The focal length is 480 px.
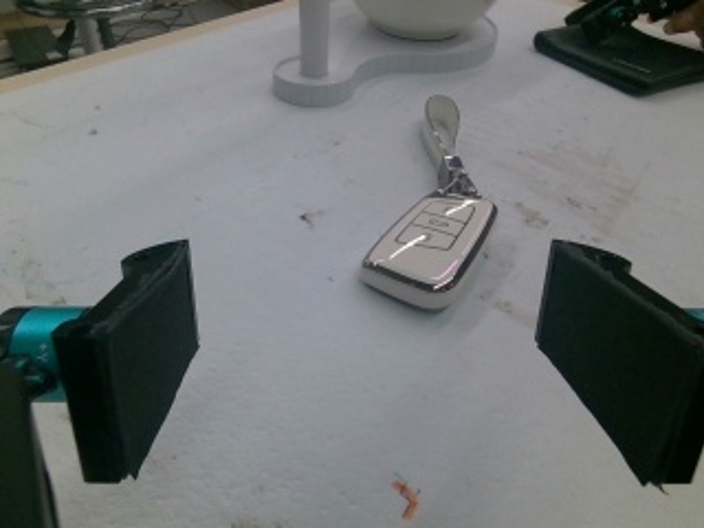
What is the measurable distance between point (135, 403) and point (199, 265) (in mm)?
137

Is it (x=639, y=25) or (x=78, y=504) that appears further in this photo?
(x=639, y=25)

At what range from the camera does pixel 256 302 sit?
19.3 centimetres

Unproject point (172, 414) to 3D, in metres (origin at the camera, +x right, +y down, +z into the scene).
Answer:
(-0.059, 0.050, 0.154)

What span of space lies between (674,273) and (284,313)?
7.07 inches

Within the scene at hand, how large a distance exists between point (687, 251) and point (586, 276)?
0.187 meters

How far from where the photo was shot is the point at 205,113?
30.7 centimetres

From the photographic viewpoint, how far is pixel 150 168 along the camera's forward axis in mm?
257

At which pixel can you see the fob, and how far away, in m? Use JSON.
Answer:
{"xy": [432, 251], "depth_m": 0.196}

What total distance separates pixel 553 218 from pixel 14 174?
28.5 cm

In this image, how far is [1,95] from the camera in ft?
1.012

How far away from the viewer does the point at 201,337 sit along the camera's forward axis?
0.583 feet

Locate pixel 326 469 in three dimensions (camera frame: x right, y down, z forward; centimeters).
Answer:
(-0.8, 6.3, 14.6)

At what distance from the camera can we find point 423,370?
176 millimetres

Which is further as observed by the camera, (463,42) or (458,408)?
(463,42)

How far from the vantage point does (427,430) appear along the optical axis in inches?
6.24

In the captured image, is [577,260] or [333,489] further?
[333,489]

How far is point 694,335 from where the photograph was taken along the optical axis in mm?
71
